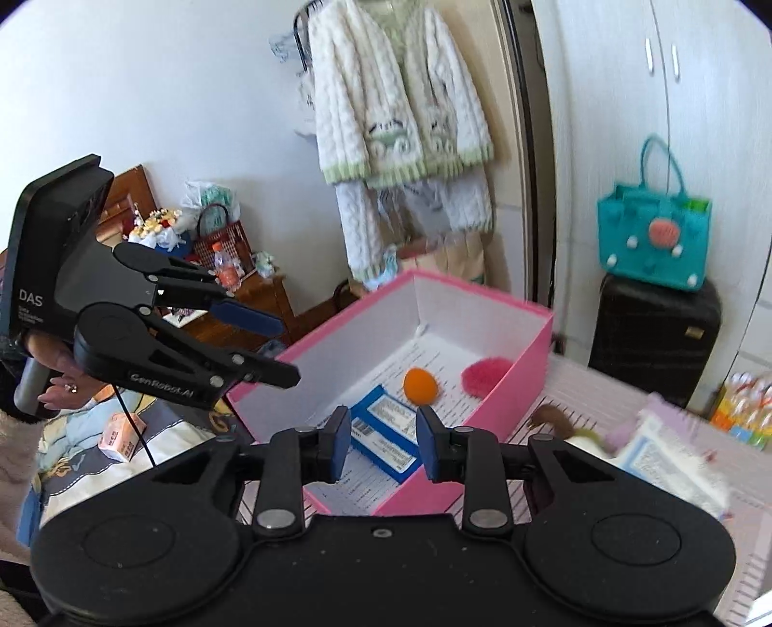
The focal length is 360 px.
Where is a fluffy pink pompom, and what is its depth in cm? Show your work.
Pixel: (483, 375)
Opposite edges: (467, 393), (497, 357)
Apparent size = √((497 − 467)² + (393 − 357)²) = 47 px
Real size ≈ 5.5 cm
Distance = focal length × real size / apparent size = 360 × 5.5 / 47 = 42.1 cm
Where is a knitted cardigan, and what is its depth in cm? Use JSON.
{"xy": [400, 114], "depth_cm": 89.3}
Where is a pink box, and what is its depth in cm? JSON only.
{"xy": [435, 323], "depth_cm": 50.1}
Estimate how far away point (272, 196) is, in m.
1.441
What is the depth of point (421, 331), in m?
0.521
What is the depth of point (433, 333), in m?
0.517
